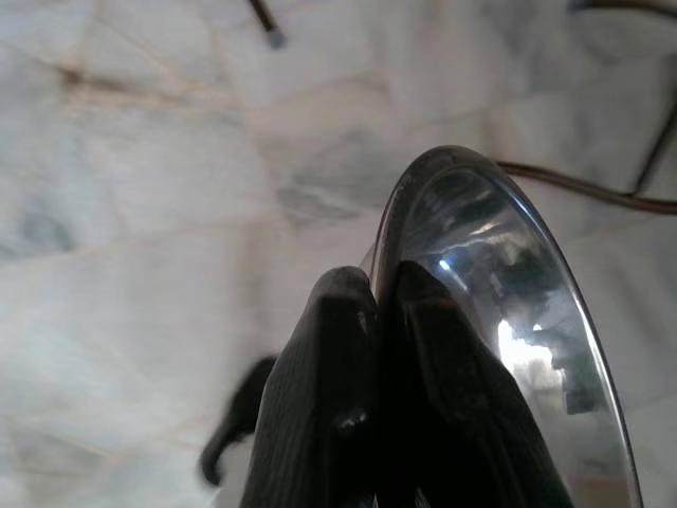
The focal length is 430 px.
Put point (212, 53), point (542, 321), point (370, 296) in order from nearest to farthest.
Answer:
point (370, 296) < point (542, 321) < point (212, 53)

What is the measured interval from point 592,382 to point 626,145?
89.3 cm

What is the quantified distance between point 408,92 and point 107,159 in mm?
540

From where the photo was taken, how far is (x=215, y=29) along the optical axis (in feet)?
2.318

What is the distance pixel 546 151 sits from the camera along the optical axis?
853mm

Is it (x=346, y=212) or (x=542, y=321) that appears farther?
(x=346, y=212)

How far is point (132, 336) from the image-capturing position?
61.7cm

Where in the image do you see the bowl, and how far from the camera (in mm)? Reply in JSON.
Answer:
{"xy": [509, 318], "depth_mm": 185}

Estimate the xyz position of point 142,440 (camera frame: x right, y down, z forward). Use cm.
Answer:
(-28.4, 26.3, 60.4)

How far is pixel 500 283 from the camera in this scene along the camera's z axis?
181 mm

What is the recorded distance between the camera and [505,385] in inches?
2.47

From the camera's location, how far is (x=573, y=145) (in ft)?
2.831

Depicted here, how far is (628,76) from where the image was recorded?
0.898m

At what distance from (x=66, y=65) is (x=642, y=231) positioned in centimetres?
109.3

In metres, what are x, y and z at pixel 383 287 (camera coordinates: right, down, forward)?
(0.008, 0.006, 0.085)

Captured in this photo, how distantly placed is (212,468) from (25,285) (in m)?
0.368

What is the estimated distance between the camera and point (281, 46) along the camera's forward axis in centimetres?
75.2
